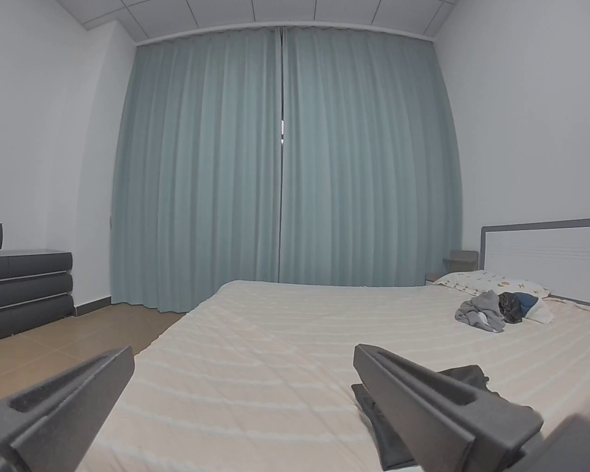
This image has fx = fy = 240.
Along the viewing direction, how far away is pixel column 156, row 300?
Answer: ~1.89 m
Could you estimate how far pixel column 364, row 51 is from the camera?
Answer: ~2.05 m
Please estimate how far pixel column 178, row 46 lies from pixel column 146, row 115.
Answer: ~0.90 m
Distance from camera to pixel column 239, row 400: does it exceed 0.2 m?
Answer: yes
Of pixel column 146, row 115 and pixel column 334, row 390, which has the smaller depth?
Answer: pixel column 334, row 390
what is distance of pixel column 178, row 46 to the camera
Answer: ~1.95 m
What's the camera's distance to pixel column 42, row 352?
Answer: ~0.79 m
